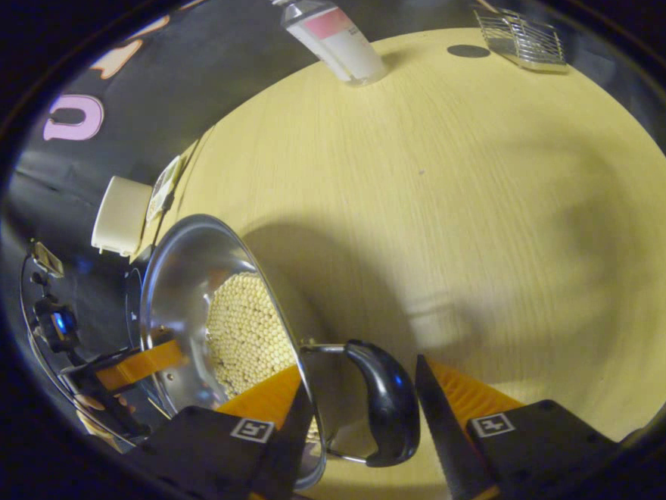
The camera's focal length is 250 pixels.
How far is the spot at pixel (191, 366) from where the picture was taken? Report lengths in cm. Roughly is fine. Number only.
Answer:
25
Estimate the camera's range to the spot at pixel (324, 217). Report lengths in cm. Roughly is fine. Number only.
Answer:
21
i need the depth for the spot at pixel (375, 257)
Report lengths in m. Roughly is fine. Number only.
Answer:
0.17
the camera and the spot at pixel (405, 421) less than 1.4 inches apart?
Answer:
no
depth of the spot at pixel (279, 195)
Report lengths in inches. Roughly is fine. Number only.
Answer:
10
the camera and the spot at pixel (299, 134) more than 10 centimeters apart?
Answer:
yes
